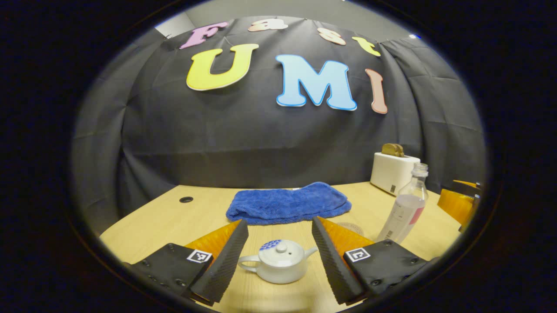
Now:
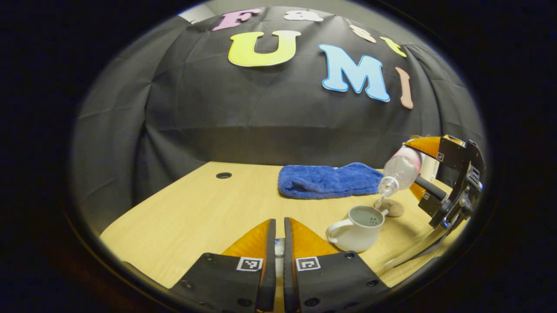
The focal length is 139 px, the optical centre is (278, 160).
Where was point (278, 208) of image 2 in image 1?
hidden
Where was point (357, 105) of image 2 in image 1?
[317, 119]
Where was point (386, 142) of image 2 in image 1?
[357, 154]
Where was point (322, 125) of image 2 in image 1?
[278, 145]
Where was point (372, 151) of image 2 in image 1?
[339, 166]
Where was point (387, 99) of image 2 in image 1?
[353, 107]
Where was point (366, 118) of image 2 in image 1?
[329, 132]
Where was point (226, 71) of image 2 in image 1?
[184, 96]
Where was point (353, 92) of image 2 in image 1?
[313, 105]
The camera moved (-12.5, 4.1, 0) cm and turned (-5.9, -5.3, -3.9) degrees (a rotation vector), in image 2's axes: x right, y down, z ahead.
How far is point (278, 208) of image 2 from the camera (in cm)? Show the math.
Match in image 1: hidden, so can't triangulate
Estimated depth: about 30.5 cm
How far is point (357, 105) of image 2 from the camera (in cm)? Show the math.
Match in image 1: (317, 119)
Lens distortion: too large to triangulate
Estimated depth: about 51.5 cm
